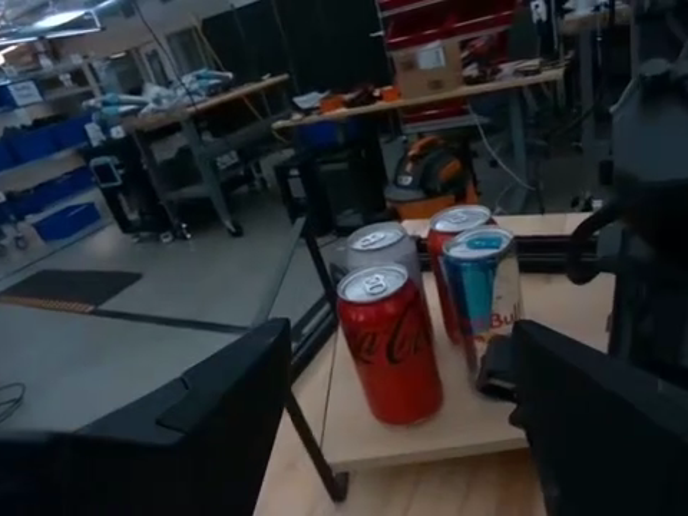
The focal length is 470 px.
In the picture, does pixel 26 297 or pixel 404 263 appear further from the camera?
pixel 26 297

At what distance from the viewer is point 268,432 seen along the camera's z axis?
0.297 feet

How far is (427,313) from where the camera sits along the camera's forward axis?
35.7 cm

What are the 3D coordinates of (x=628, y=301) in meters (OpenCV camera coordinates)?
(0.150, 0.023, 0.237)

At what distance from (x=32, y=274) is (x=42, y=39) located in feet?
8.50

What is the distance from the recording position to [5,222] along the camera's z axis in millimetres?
4860

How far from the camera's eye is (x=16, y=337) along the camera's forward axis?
3120mm

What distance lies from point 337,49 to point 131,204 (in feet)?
7.52

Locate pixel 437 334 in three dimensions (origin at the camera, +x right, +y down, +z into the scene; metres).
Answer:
(0.095, 0.077, 0.464)

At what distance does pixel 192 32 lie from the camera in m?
4.87

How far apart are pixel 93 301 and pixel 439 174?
2583 mm

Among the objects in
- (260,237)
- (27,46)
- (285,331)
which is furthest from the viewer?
(27,46)

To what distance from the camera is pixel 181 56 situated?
16.342ft

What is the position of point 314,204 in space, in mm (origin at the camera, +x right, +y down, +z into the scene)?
(-195, -364, 3178)

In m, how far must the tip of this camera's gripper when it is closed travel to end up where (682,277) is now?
0.19

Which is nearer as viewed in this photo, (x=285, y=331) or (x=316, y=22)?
(x=285, y=331)

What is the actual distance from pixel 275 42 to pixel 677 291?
484.4 cm

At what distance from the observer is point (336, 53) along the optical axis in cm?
426.5

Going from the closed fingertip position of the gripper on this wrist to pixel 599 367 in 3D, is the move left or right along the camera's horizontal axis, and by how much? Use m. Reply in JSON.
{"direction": "right", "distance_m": 0.029}

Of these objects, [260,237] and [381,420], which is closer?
[381,420]

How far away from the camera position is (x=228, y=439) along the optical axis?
7.0cm

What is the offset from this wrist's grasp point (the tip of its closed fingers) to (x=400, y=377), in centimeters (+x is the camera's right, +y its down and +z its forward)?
(2.8, 7.0, 23.9)

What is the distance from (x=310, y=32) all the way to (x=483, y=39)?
2114 mm

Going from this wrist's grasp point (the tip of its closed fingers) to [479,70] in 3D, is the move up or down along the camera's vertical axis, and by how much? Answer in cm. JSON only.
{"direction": "up", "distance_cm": 109.0}

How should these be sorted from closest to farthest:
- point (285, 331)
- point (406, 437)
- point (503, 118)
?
point (285, 331) < point (406, 437) < point (503, 118)

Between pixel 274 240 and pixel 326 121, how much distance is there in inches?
37.38

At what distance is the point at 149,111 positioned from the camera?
3.52 meters
